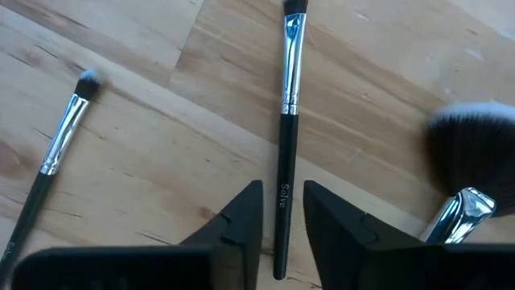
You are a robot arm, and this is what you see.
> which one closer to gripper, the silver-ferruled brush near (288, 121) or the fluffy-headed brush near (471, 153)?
the silver-ferruled brush
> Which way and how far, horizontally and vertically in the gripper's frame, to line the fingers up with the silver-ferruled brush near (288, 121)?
right: 0.1 cm / up: 2.5 cm
